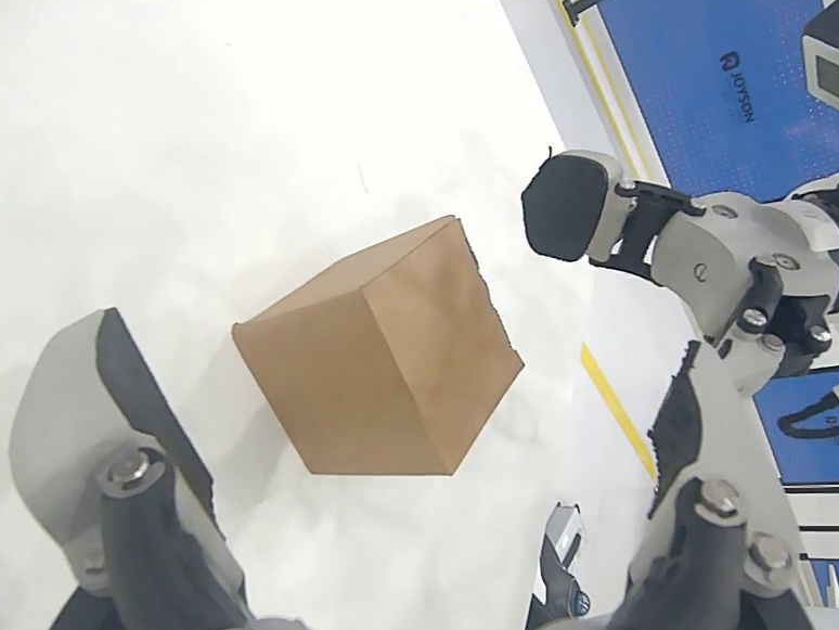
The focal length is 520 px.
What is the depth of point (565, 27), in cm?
267.6
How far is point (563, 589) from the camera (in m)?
0.88
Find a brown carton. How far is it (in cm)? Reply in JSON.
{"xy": [385, 364], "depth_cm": 18.7}
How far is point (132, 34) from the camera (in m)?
0.21
